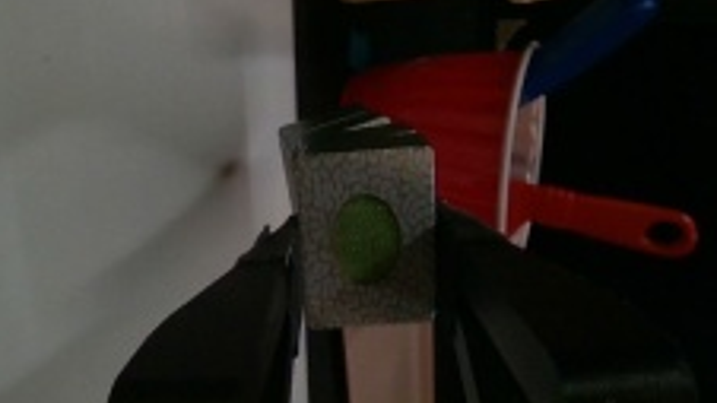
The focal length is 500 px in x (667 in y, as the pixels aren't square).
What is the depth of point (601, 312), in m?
0.083
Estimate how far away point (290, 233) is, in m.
0.126
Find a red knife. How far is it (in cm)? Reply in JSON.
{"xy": [617, 226], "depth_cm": 28.9}
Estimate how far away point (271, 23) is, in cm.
25.3
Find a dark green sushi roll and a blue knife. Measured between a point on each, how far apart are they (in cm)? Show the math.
Dark green sushi roll: at (366, 226), depth ≈ 12.8 cm
Blue knife: at (585, 26), depth ≈ 27.2 cm
Difference across the image ≈ 14.7 cm
Depth difference = 27.2 − 12.8 = 14.4 cm
Total distance = √(difference across the image² + depth difference²) = √(14.7² + 14.4²) = 20.6 cm
